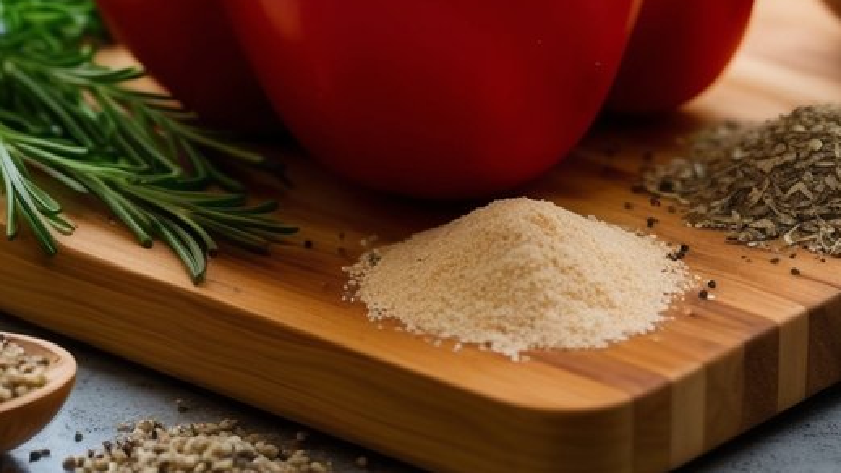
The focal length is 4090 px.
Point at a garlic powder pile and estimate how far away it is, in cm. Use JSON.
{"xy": [522, 279], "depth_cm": 50.9}
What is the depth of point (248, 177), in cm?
54.6
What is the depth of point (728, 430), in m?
0.500
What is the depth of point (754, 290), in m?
0.513
